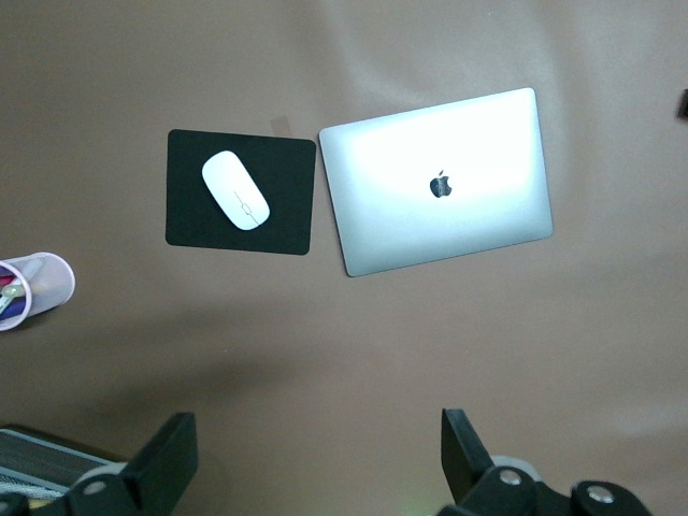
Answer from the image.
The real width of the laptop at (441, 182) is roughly 8 in.
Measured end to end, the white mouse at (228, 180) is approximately 4 in.
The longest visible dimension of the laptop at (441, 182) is 12 in.
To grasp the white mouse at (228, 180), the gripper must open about 2 in.
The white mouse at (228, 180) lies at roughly 22 in from the camera.
